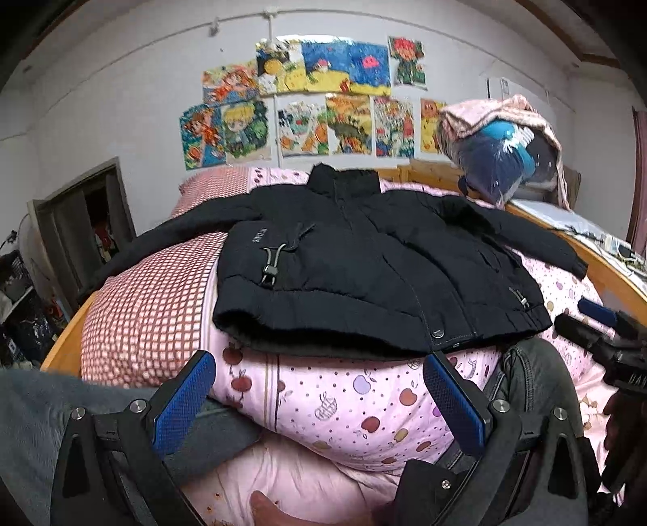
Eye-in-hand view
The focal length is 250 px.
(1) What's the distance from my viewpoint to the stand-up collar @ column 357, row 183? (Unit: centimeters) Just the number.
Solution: 73.4
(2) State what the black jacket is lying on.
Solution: On the pink patterned bedding.
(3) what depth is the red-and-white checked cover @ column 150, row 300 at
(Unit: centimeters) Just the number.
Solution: 24.3
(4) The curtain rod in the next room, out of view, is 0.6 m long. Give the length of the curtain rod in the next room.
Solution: 0.6 m
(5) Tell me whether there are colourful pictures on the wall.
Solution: Yes, there are.
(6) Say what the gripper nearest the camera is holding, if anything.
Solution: The gripper isn't holding anything; its jaws are open.
